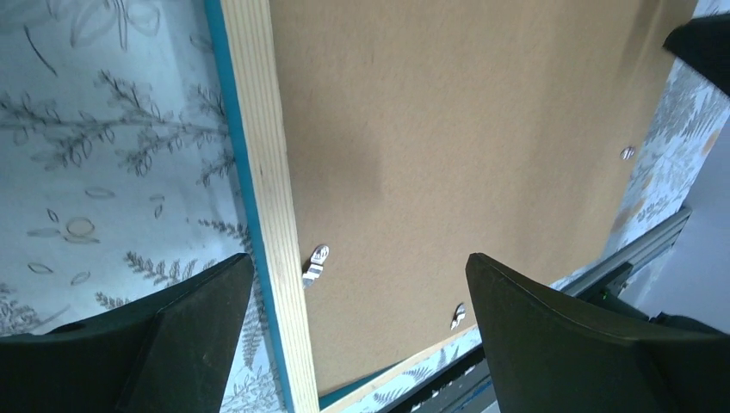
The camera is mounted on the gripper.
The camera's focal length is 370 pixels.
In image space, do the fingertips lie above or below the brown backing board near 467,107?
Below
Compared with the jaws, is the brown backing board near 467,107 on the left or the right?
Right
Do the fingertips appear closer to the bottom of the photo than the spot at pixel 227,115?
Yes
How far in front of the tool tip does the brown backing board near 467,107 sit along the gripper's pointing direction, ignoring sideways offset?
8.9 centimeters
